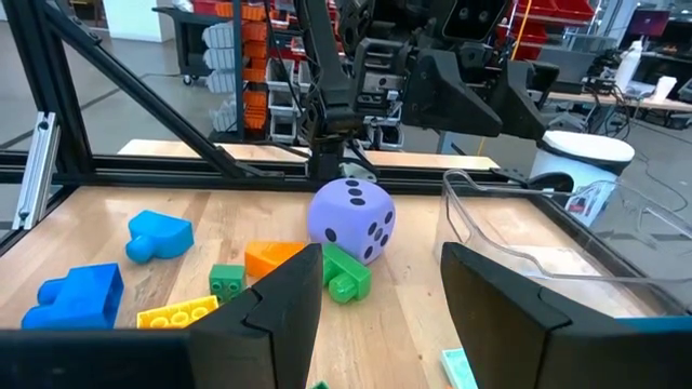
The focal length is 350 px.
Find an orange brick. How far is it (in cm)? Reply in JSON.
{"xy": [267, 254], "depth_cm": 36.8}
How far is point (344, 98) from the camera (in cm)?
49.1
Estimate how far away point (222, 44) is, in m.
2.285
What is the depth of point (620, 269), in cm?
44.2
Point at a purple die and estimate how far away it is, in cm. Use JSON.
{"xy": [351, 205], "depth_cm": 38.0}
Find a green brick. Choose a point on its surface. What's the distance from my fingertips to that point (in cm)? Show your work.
Where the fingertips would meet: pixel (382, 256), depth ~ 10.9 cm
Green brick: pixel (227, 275), depth ~ 33.3 cm
Ahead = object depth - fingertip depth = 33.3 - 10.9 = 22.4 cm
Right of the fingertips ~ -12.6 cm
Down from the fingertips ~ 5.7 cm
Straight-line distance = sqrt(ahead**2 + right**2 + down**2) = sqrt(22.4**2 + (-12.6)**2 + 5.7**2) = 26.3 cm
